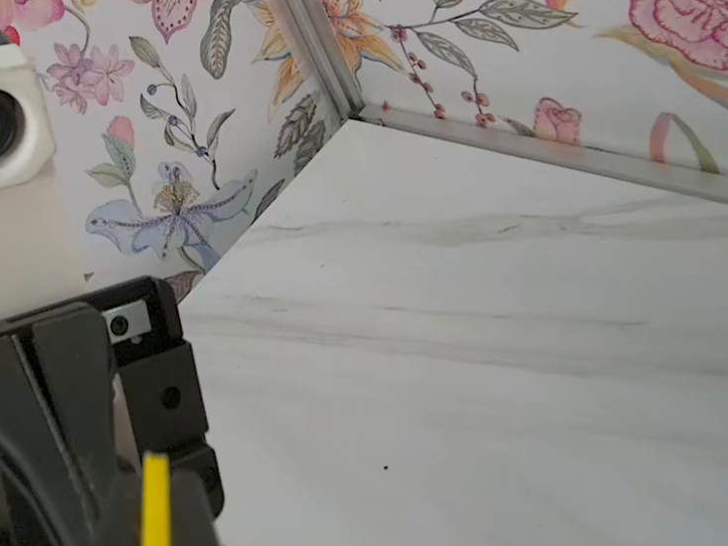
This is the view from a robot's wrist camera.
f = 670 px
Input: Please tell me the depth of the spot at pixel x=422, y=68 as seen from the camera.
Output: 0.808 meters
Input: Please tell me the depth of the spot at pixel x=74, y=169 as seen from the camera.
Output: 0.681 meters
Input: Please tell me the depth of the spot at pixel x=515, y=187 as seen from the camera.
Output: 0.722 meters
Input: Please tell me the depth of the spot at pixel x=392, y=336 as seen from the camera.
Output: 0.657 meters
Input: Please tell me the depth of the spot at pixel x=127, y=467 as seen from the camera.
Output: 0.184 meters
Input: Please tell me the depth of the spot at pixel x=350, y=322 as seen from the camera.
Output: 0.682 meters
